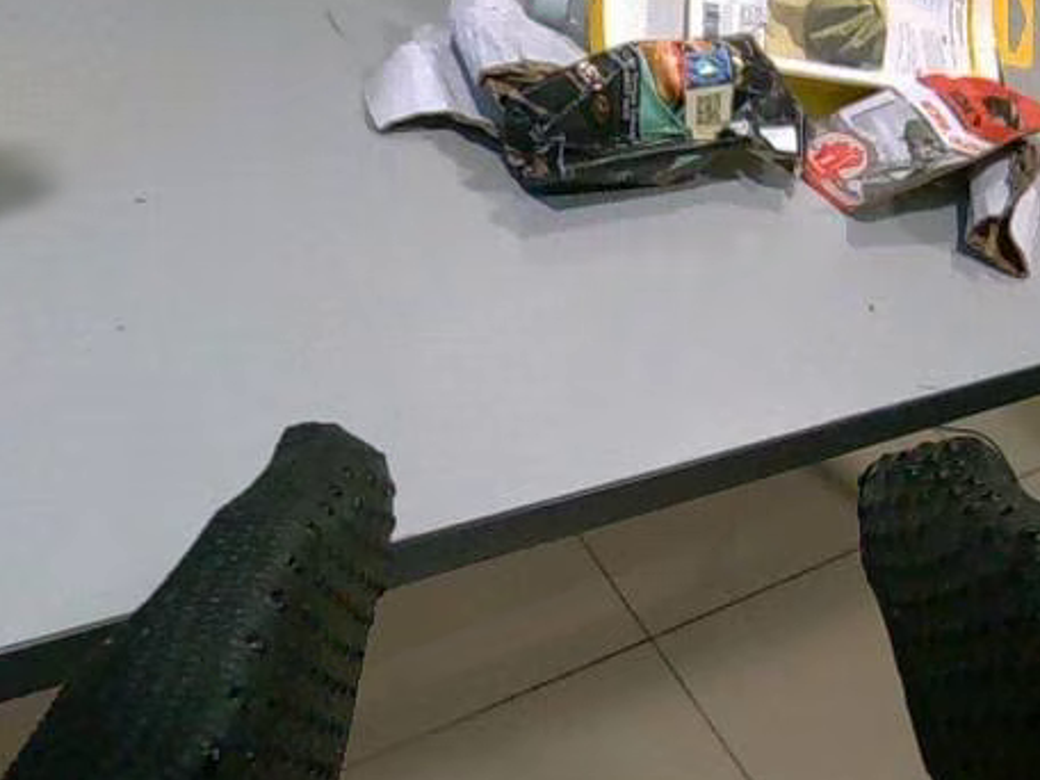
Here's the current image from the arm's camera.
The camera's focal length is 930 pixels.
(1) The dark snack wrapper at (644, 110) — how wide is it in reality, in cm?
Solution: around 4.6 cm
